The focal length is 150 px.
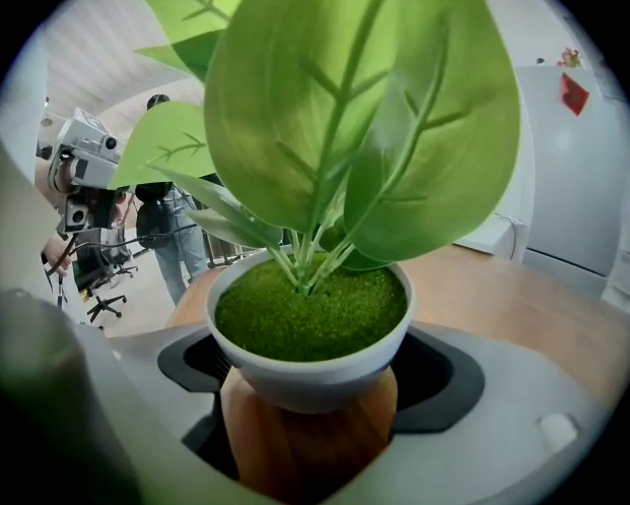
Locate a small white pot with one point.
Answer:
(309, 346)

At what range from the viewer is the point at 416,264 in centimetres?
22.6

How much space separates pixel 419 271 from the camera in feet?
0.67

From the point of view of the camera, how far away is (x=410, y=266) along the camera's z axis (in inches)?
8.77

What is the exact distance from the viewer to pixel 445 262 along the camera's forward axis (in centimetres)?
21.8
